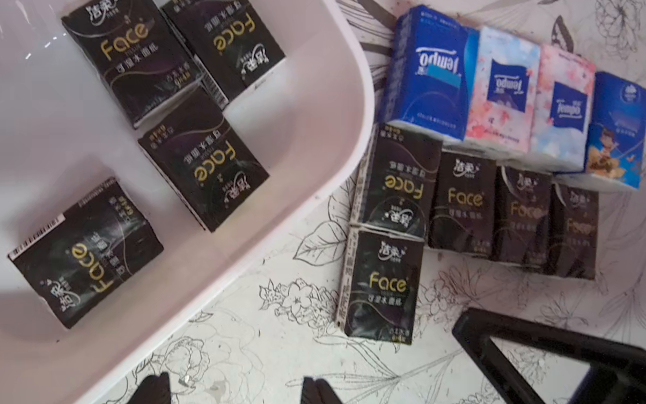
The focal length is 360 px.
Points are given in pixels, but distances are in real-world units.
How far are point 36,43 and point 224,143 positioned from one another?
0.387ft

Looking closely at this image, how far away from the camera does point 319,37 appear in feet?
0.638

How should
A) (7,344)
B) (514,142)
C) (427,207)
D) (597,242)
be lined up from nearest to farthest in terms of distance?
(7,344)
(427,207)
(514,142)
(597,242)

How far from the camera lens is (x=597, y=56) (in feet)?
1.164

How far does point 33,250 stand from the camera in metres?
0.149

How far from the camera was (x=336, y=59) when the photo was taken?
194 millimetres

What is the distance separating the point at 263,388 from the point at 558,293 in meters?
0.244

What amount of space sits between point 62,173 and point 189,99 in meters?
0.082

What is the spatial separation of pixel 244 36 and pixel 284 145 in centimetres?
6.7

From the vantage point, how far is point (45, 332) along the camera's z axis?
17.0 centimetres

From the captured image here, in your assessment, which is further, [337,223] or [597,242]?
[597,242]

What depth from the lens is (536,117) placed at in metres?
0.285

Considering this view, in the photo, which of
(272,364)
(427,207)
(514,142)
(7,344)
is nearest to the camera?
(7,344)

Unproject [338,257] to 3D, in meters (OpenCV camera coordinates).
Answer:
(0.008, 0.035, 0.253)

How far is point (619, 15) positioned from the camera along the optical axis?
0.365 meters

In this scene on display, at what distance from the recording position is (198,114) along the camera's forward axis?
18.6 cm

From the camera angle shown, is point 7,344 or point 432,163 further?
point 432,163

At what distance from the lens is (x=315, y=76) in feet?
0.706

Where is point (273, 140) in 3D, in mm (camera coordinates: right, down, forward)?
(-33, -37, 230)

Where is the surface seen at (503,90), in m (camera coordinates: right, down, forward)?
(0.114, -0.070, 0.273)

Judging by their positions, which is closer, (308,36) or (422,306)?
(308,36)

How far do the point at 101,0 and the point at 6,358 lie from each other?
0.179 meters

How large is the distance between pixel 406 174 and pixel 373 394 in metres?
0.141
